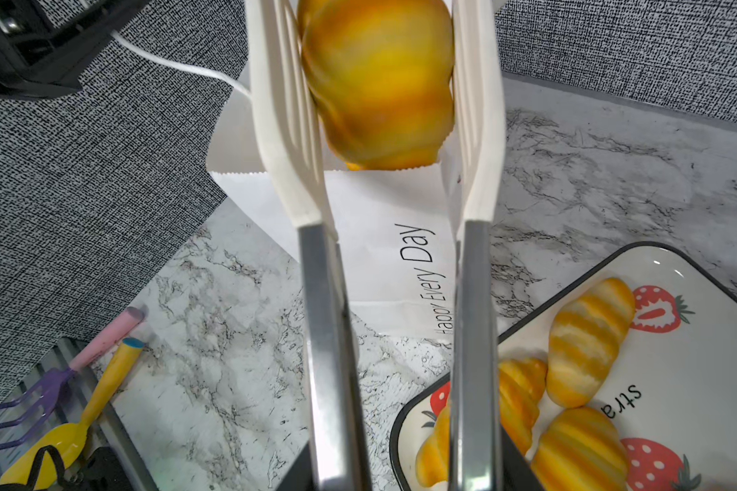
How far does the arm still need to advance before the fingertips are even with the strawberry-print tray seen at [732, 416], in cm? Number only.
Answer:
11.9
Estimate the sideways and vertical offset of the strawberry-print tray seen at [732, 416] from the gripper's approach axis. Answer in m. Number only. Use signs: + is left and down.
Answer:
(-0.277, 0.157)
